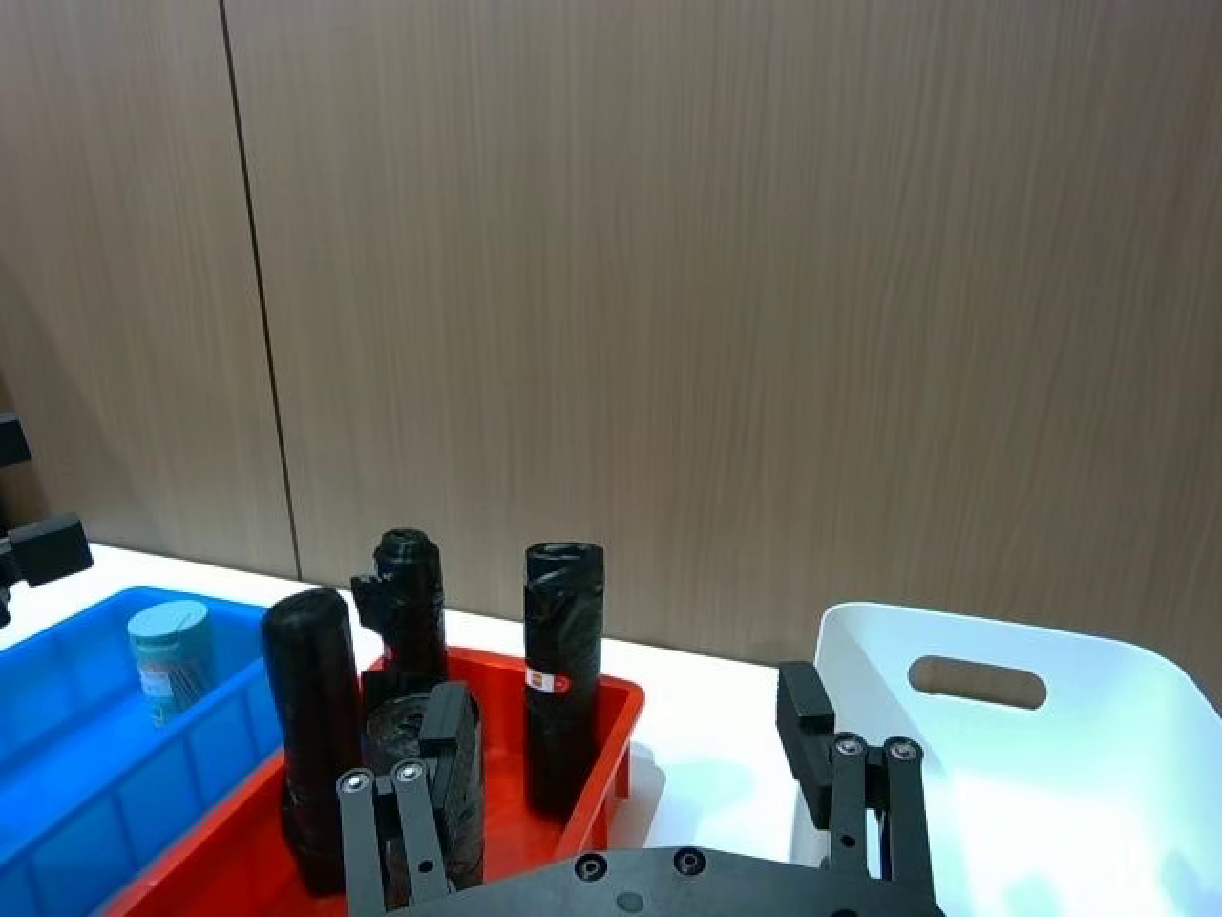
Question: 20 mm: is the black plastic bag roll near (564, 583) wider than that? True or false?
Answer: true

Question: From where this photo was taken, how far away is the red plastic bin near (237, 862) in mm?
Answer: The red plastic bin near (237, 862) sits about 368 mm away.

